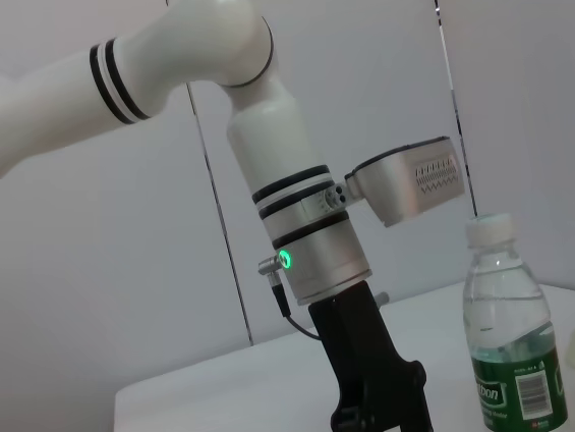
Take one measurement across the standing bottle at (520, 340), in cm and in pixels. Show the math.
Actual size: about 5.8 cm
Edge pixels: (469, 351), (554, 334)
Size in the image = sqrt((554 - 469)^2 + (351 - 334)^2) = 87 px
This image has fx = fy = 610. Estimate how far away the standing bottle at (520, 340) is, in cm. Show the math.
Distance from the camera = focal length * actual size / size in the image = 610 * 5.8 / 87 = 40.7 cm
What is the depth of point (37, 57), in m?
0.782
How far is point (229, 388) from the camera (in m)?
0.737
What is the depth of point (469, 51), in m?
0.915
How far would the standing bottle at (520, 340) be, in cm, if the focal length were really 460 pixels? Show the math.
Distance from the camera = focal length * actual size / size in the image = 460 * 5.8 / 87 = 30.7 cm
